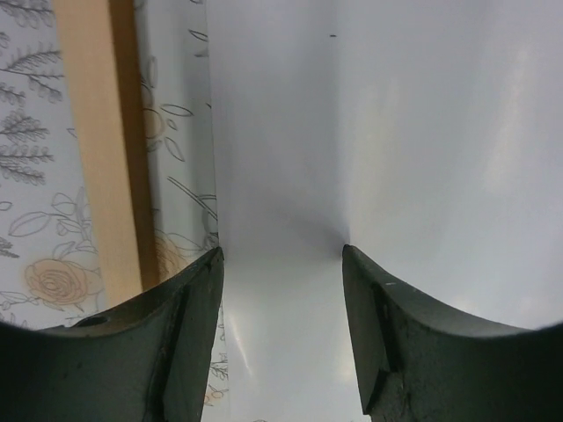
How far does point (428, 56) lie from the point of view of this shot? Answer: About 0.119m.
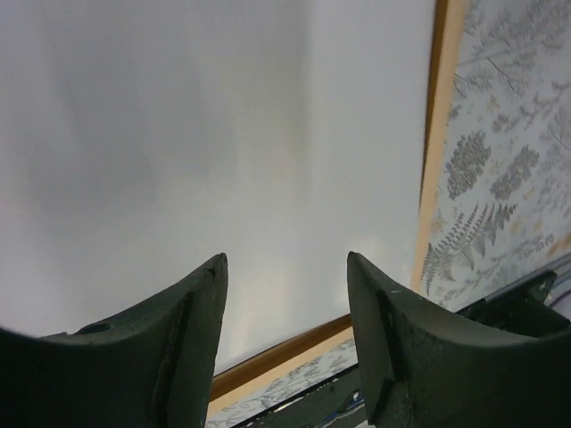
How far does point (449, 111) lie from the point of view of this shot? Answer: About 0.264m.
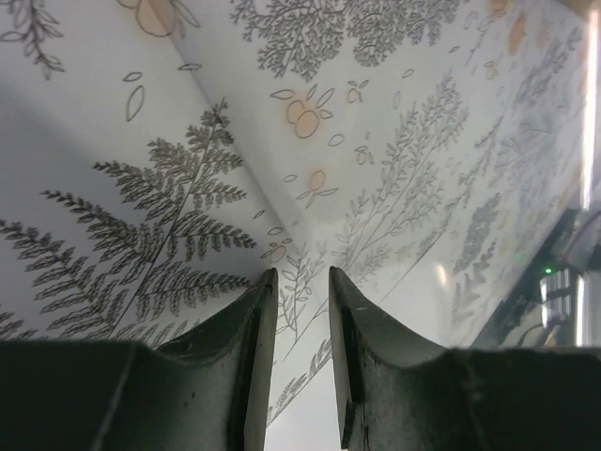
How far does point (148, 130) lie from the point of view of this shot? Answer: About 0.099m.
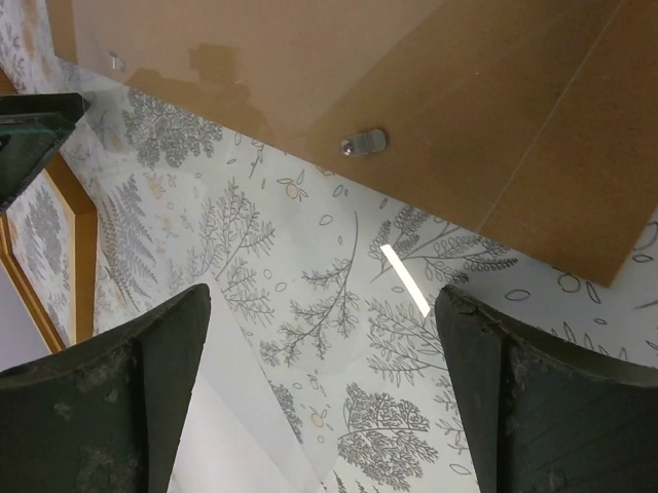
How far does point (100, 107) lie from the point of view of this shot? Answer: About 0.306m.
